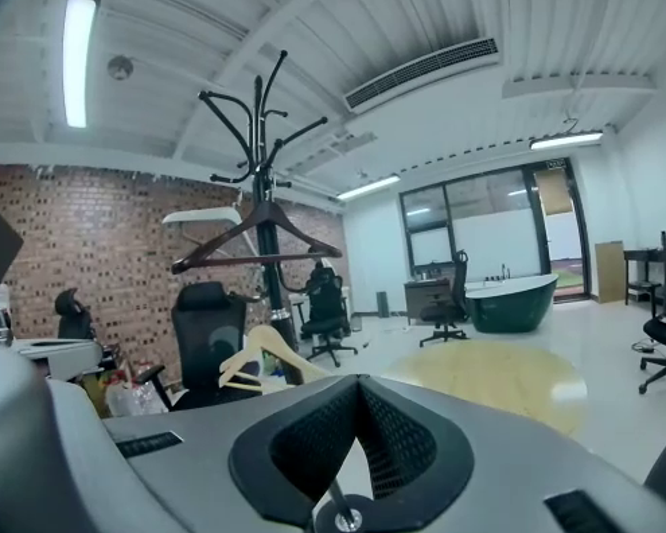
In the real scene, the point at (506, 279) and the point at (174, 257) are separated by 636.6 cm, point to point.
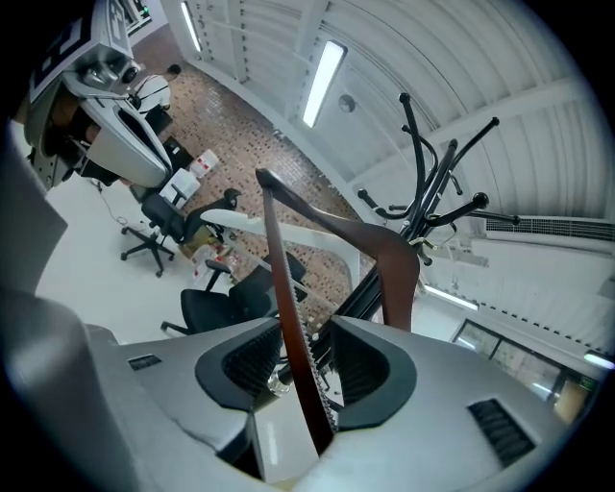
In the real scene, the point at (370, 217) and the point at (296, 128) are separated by 274.8 cm, point to point.
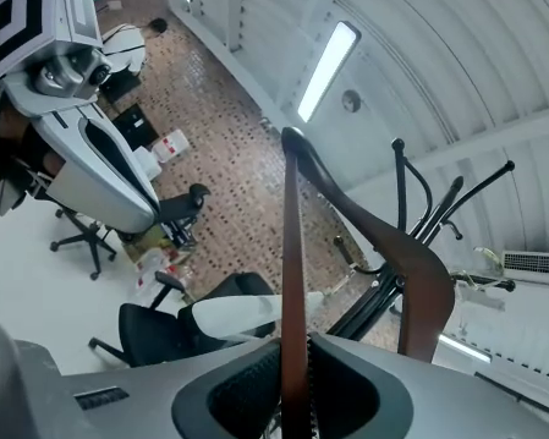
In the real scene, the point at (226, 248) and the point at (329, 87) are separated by 258.3 cm, point to point.
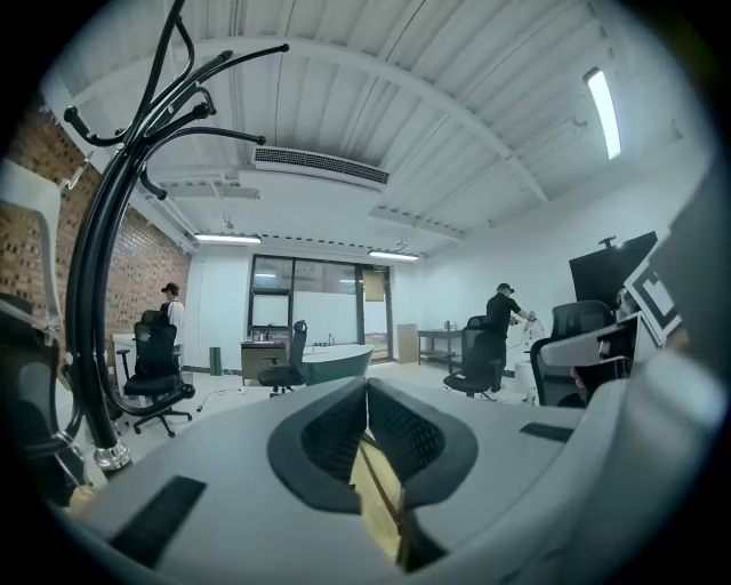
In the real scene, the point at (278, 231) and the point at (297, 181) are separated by 254.3 cm, point to point.
